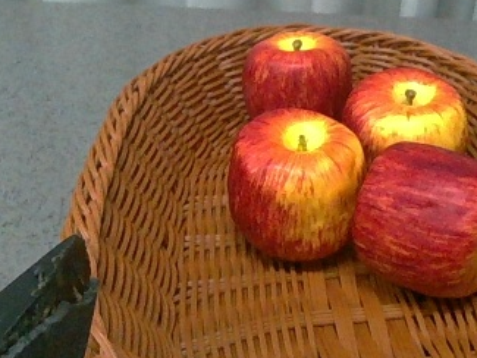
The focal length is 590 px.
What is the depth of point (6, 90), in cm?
47.1
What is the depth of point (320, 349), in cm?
24.8
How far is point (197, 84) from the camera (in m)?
0.39
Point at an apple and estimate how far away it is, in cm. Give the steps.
Location: (429, 219)
Edge pixels: (410, 287), (449, 150)
Size in pixels = √((449 − 410)² + (287 − 150)²) = 142 px
True size ≈ 6.2 cm
Depth = focal length × true size ÷ size in pixels = 590 × 6.2 ÷ 142 = 25.8 cm
